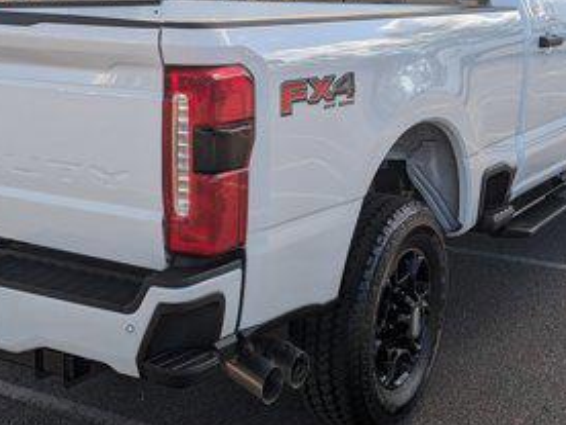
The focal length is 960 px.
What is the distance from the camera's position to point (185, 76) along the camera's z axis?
7.85ft

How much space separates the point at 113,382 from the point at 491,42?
2.06 m

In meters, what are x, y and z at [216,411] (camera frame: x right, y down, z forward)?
(-0.26, 0.76, 3.68)

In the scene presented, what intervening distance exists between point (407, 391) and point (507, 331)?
1.16m

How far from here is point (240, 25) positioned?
8.44 ft

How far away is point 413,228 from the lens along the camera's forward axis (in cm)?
334

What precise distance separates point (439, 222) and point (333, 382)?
3.26ft

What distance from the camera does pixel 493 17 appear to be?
13.1ft

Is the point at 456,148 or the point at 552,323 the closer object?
the point at 456,148

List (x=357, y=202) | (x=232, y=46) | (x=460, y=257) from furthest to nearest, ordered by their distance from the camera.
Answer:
1. (x=460, y=257)
2. (x=357, y=202)
3. (x=232, y=46)

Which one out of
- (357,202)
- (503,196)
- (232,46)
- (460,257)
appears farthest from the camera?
(460,257)

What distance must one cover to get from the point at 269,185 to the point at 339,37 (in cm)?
59

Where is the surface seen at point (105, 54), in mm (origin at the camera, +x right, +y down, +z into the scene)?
(-464, -413, 2471)

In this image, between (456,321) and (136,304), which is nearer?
(136,304)

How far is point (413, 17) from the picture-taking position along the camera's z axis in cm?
340

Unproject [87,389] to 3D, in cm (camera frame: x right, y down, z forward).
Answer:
(-79, 71, 384)

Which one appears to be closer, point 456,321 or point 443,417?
point 443,417

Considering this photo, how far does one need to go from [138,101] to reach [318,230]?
2.31ft

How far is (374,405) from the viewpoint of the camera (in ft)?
10.8

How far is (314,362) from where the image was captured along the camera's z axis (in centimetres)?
317

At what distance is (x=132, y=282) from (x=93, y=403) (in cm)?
130

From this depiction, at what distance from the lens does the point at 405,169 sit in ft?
11.9

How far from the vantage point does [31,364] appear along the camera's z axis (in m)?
2.77
